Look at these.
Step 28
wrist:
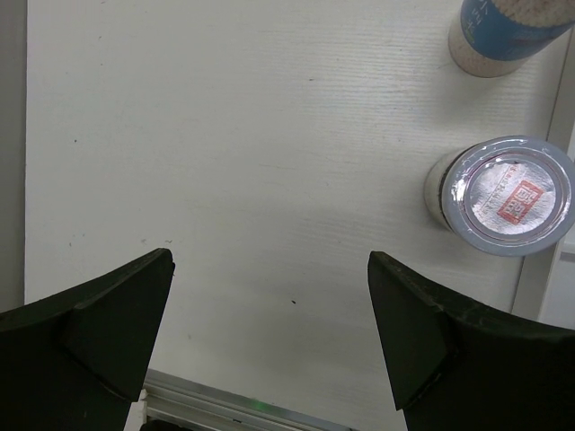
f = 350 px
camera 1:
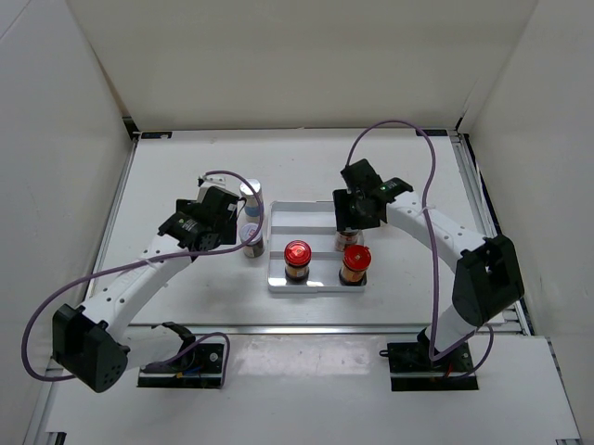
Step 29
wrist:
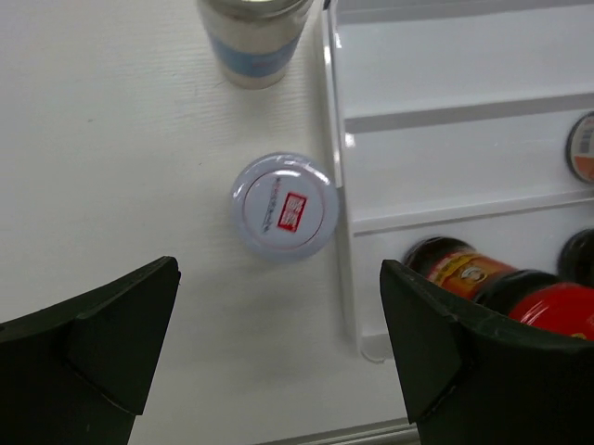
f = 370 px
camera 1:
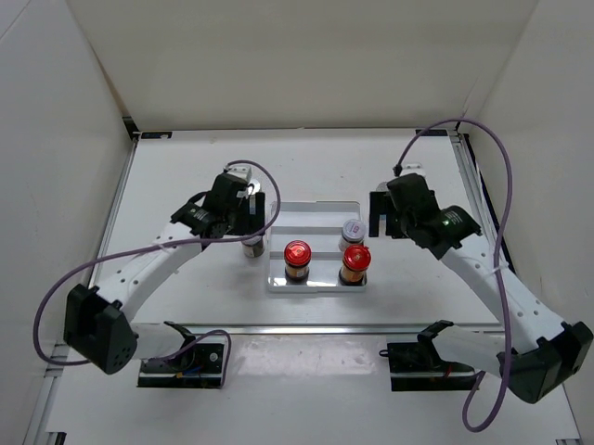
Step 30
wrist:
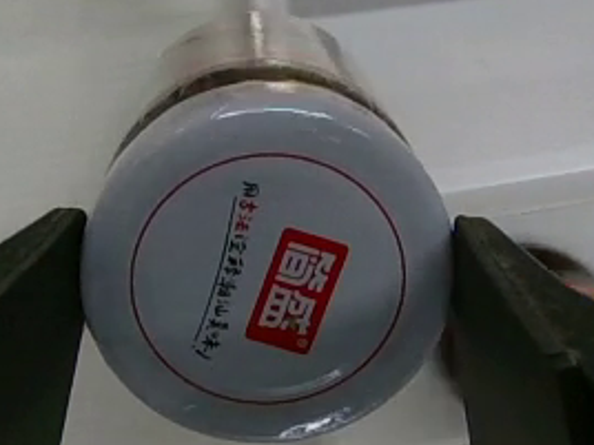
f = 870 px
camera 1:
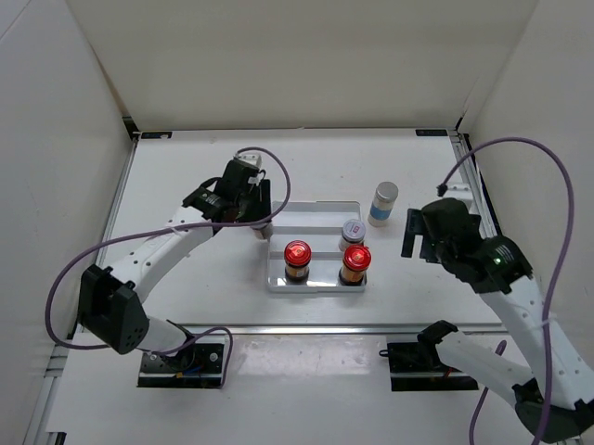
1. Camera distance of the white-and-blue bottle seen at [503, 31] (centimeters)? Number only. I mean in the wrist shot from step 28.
18.2
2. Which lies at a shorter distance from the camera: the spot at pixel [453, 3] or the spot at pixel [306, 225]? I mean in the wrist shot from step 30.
spot at pixel [306, 225]
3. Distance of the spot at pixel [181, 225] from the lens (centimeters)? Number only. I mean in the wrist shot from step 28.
33.6
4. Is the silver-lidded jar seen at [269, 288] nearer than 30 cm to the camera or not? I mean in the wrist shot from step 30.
yes
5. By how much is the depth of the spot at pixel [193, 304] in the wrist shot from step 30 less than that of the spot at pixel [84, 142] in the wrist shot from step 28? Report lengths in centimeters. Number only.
22.0
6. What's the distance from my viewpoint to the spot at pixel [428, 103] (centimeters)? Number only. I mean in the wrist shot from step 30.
30.5
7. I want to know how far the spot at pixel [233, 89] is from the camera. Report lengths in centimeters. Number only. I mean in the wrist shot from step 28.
30.6
